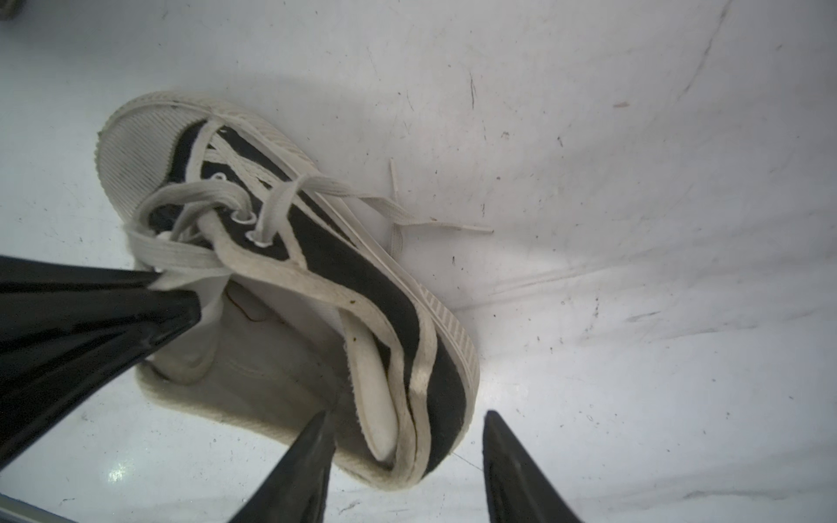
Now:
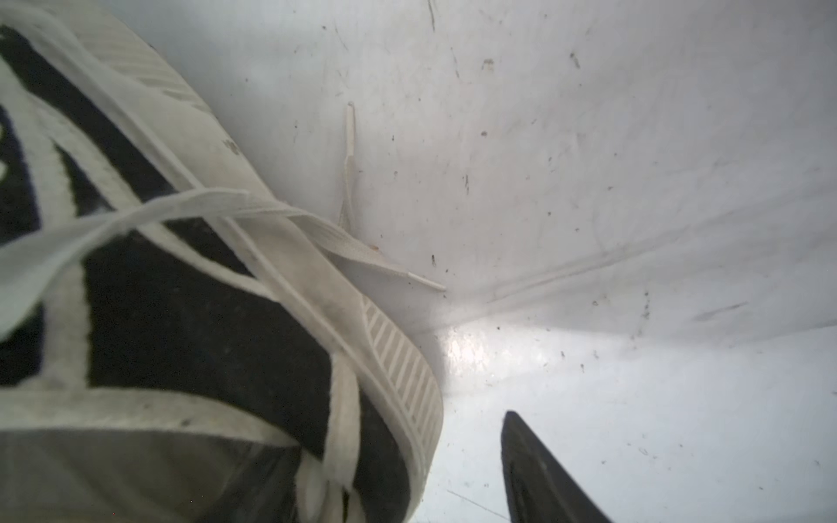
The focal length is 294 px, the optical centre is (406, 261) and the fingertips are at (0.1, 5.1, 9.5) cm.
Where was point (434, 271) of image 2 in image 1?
[453, 268]
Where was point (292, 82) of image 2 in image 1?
[370, 124]
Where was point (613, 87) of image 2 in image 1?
[582, 162]
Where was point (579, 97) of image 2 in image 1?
[561, 164]
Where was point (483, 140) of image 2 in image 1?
[497, 182]
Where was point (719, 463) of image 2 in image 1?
[641, 430]
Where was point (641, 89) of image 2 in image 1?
[599, 165]
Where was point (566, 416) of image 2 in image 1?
[537, 386]
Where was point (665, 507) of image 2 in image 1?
[603, 464]
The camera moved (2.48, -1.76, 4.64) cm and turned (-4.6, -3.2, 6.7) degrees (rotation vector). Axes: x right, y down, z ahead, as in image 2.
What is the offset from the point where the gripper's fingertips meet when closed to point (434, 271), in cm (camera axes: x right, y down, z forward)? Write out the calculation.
Match in image 1: (453, 268)
Lens distortion: small
Without the rotation = (453, 268) rotated by (4.6, 3.2, -6.7) degrees = (469, 238)
Shift in x = 469 − 434 = 35 px
Pixels from centre = 469 − 406 = 63 px
Depth = (focal length × move right − pixels from centre × move ahead) / shift = (294 × 2.48 − 63 × 4.64) / 35 = (729.12 − 292.32) / 35 = 436.8 / 35 = 12.5 cm
Right of the camera = (x − centre x) × depth / focal length = (434 − 406) × 12.5 / 294 = 1.2 cm
Down from the camera = (y − centre y) × depth / focal length = (271 − 261) × 12.5 / 294 = 0.4 cm
Offset = (right, down, depth) − fingertips = (1.2, 0.4, 12.5) − (0.1, 5.1, 9.5) = (1.1, -4.7, 3.0) cm
Would closing now pinch that exact spot? no
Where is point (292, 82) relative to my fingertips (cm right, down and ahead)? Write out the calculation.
Match in image 1: (370, 124)
Lens distortion: small
Without the rotation = (370, 124) rotated by (4.6, 3.2, -6.7) degrees = (368, 100)
Shift in x = 368 − 292 = 76 px
Pixels from centre = 368 − 406 = -38 px
Depth = (focal length × move right − pixels from centre × move ahead) / shift = (294 × 2.48 − (-38) × 4.64) / 76 = (729.12 − (-176.32)) / 76 = 905.44 / 76 = 11.9 cm
Right of the camera ≈ -4.6 cm
Down from the camera ≈ -6.8 cm
Offset = (right, down, depth) − fingertips = (-4.6, -6.8, 11.9) − (0.1, 5.1, 9.5) = (-4.7, -11.9, 2.4) cm
Would closing now pinch that exact spot? no
